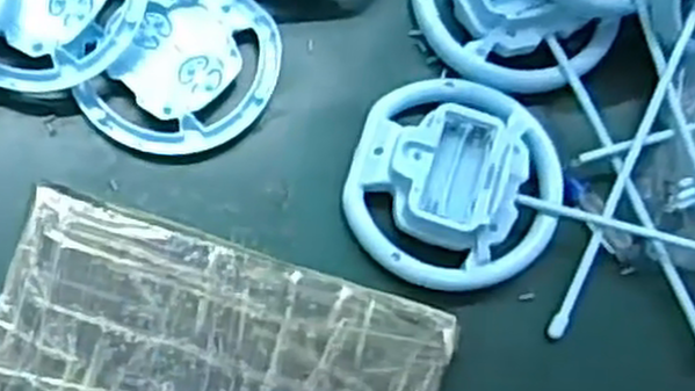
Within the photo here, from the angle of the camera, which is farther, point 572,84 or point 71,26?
point 572,84

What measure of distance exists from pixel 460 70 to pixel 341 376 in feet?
0.563

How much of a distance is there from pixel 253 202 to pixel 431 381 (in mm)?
120

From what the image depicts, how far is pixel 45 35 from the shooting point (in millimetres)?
435

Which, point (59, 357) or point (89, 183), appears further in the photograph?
point (89, 183)

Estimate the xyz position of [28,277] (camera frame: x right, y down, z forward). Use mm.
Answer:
(-143, 36, 395)

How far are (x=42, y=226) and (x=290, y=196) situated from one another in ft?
0.405

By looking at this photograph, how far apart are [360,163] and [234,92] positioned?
72 millimetres

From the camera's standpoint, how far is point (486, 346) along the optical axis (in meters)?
0.460

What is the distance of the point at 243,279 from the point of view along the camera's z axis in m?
0.415

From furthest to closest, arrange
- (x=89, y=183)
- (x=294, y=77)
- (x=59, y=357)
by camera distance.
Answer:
(x=294, y=77) → (x=89, y=183) → (x=59, y=357)

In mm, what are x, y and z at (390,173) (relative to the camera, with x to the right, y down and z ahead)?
(19, -10, 449)

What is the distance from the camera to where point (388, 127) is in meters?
0.458

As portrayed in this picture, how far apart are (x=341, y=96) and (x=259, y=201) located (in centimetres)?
7.2

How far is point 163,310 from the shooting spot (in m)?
0.403

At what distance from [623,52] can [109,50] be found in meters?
0.267

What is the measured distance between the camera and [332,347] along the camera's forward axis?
16.32 inches

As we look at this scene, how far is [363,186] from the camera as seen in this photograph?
453 mm

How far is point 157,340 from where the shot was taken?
399 mm

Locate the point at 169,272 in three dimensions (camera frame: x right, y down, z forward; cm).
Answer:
(-8.0, 3.4, 40.9)

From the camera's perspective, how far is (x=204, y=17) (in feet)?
1.542

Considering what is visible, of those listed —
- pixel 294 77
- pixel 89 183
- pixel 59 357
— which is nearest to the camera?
pixel 59 357
